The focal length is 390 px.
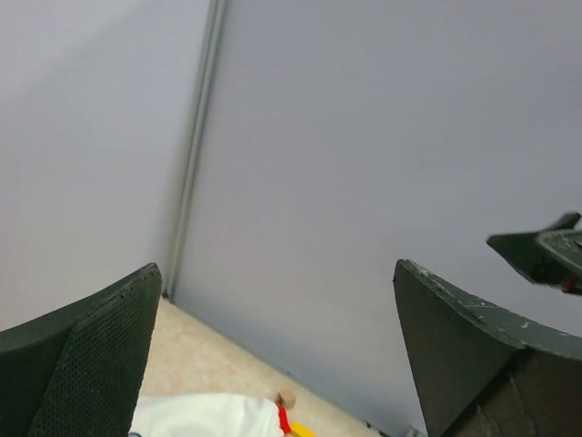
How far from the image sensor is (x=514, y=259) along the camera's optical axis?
18.24 inches

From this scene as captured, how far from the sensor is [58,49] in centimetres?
65.3

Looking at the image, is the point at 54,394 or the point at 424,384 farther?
the point at 424,384

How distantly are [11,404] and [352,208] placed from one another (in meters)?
0.795

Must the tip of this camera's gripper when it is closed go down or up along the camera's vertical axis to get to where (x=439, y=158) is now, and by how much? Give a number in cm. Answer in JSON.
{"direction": "up", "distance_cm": 13.0}

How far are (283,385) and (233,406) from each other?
0.155 m

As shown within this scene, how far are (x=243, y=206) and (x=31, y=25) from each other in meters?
0.549

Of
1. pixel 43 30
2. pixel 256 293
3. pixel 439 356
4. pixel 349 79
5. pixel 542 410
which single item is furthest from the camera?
pixel 256 293

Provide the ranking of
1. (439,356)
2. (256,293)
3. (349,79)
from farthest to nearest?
(256,293)
(349,79)
(439,356)

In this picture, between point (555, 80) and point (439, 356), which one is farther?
point (555, 80)

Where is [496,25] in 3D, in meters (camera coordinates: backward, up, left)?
(-0.661, 0.324, -0.343)

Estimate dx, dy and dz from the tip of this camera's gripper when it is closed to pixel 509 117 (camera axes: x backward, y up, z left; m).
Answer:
(-0.526, 0.191, -0.377)

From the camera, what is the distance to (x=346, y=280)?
0.868 m

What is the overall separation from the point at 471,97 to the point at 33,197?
2.673 feet

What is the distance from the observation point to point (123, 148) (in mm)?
844

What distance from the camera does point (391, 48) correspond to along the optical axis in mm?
745

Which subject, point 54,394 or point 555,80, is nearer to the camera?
point 54,394

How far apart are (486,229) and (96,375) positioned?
0.746 metres

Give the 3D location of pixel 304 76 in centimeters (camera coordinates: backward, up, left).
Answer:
(-84.1, 30.2, -2.8)

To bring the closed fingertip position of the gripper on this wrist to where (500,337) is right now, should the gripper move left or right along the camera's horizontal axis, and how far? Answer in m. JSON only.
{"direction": "right", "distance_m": 0.047}

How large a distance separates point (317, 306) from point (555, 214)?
1.646 ft

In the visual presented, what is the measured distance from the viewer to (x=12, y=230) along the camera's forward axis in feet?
2.295

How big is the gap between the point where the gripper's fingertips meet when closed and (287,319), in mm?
841

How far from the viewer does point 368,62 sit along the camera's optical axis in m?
0.771

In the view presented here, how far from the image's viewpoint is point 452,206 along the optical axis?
741 mm

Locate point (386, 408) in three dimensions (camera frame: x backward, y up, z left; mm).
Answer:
(-868, -418, -209)

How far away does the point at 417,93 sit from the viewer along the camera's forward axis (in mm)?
737
